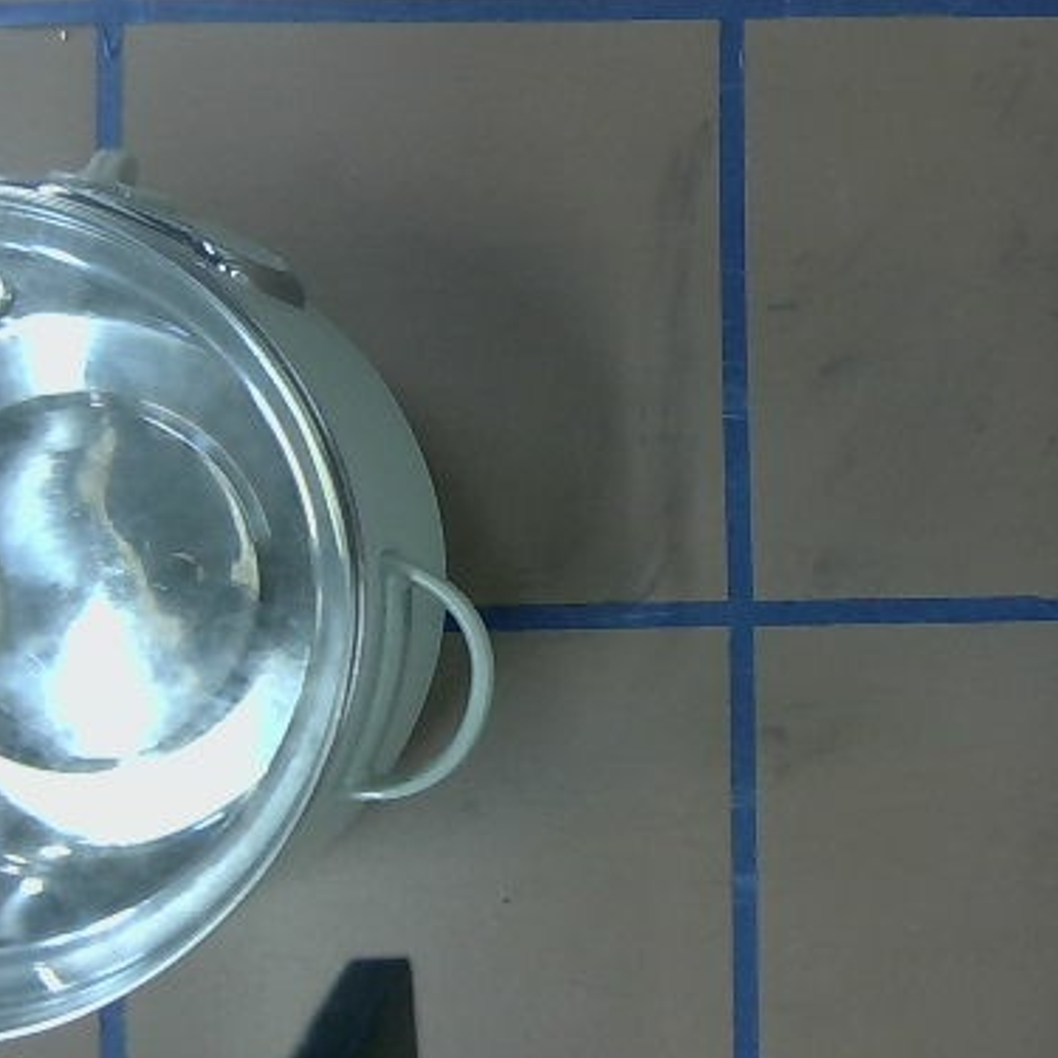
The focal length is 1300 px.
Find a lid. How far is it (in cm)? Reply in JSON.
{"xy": [74, 568], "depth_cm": 44.2}
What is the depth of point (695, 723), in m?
0.503
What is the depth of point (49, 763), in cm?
44.3
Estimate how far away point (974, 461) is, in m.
0.507
